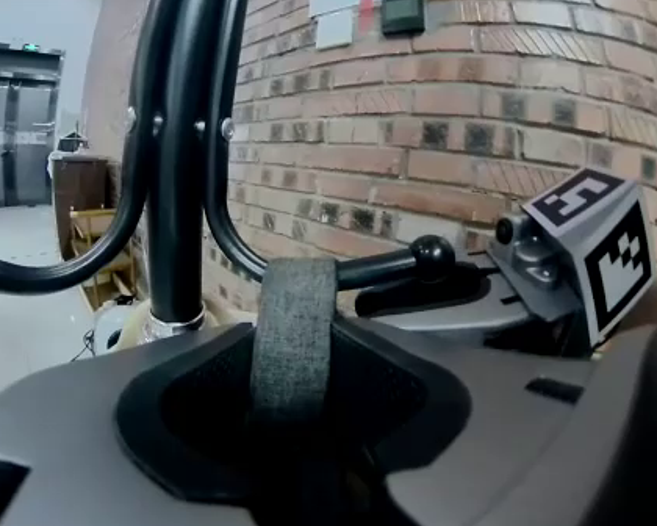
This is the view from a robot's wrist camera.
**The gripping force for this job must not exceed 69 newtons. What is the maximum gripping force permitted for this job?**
69 newtons

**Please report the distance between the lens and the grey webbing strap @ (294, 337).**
I'd say 3.7 inches.

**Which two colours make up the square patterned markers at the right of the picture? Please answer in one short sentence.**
The markers are black and white.

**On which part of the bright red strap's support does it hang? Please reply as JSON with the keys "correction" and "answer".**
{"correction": "The strap is grey, not bright red.", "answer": "It hangs over a curved black hook."}

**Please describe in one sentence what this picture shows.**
A grey strap hangs over a curved black hook on an upright black pole, with a brick wall behind it and a device bearing black and white markers at the right.

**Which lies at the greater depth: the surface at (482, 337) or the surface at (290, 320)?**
The surface at (482, 337) is the farther one.

